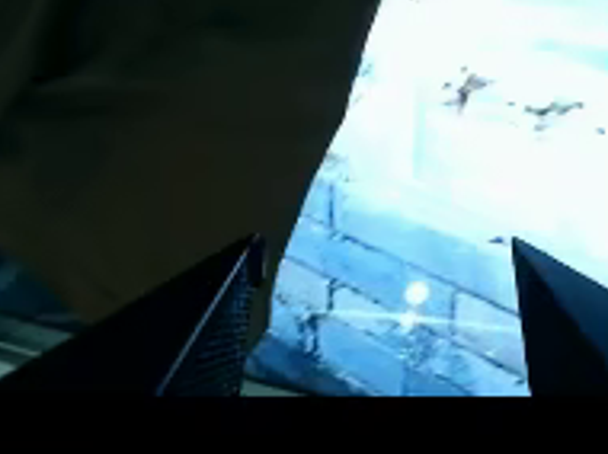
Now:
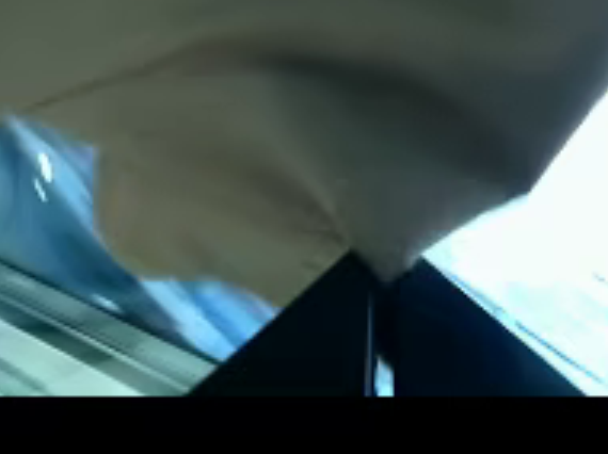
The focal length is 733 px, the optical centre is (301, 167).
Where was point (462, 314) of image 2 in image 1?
on the gripper
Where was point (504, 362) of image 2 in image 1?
on the gripper
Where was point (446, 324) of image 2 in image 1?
on the gripper
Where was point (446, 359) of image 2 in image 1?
on the gripper
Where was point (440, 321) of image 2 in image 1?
on the gripper
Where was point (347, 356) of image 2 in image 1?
on the gripper
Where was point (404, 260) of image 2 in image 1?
on the gripper
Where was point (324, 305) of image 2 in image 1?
on the gripper
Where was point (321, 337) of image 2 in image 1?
on the gripper
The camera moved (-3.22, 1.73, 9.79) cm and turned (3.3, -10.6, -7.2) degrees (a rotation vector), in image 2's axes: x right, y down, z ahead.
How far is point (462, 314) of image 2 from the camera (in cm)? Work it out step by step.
In image 1: it moves with the camera, so can't triangulate
Estimated depth ≈ 12.3 cm
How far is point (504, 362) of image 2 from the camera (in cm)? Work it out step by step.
In image 1: it moves with the camera, so can't triangulate
Estimated depth ≈ 10.6 cm
